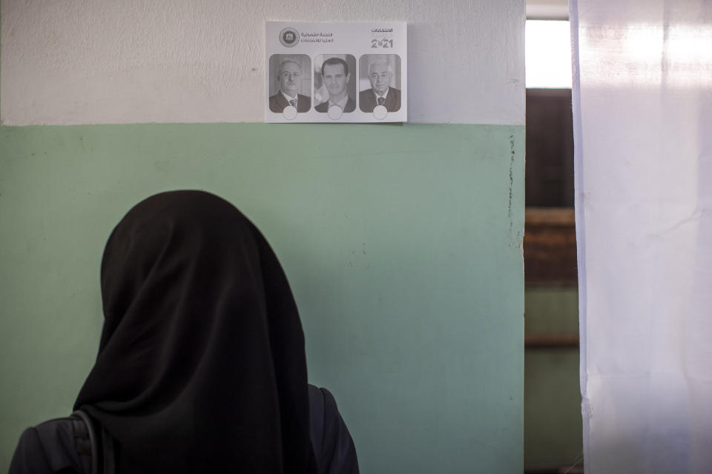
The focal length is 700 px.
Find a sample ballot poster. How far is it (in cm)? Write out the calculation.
Location: (336, 72)
Opposite edges: (266, 72), (407, 69)
Span in pixels = sqrt((407 - 266)^2 + (72 - 69)^2) = 141 px
Real span ≈ 22.0 cm
Depth = focal length * real span / span in pixels = 700 * 22.0 / 141 = 109.2 cm
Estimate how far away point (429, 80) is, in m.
1.11
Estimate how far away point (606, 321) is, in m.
1.08
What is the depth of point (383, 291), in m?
1.11
